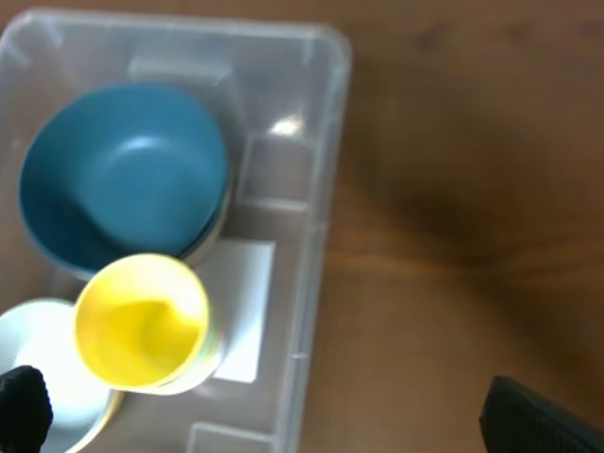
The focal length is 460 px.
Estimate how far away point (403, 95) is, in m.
0.458
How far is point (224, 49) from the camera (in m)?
0.345
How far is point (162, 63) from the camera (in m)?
0.369
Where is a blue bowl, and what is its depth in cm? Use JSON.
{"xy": [125, 174], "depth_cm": 41.1}
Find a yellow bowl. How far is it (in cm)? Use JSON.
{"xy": [143, 304], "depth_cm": 28.1}
